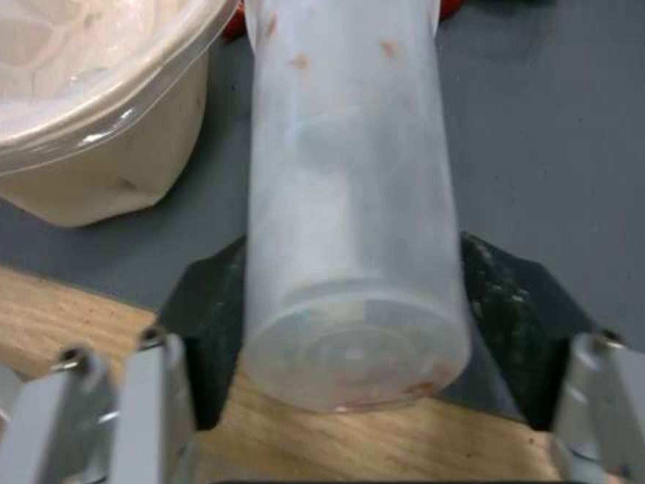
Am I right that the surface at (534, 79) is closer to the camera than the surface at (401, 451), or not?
No
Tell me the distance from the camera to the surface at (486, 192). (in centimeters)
I'd say 16.5 cm.
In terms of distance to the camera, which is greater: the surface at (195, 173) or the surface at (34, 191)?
The surface at (195, 173) is the farther one.
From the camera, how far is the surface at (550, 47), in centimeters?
It's 22.7 cm away.
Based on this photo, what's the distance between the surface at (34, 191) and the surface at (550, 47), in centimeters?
The distance is about 29.4 cm.
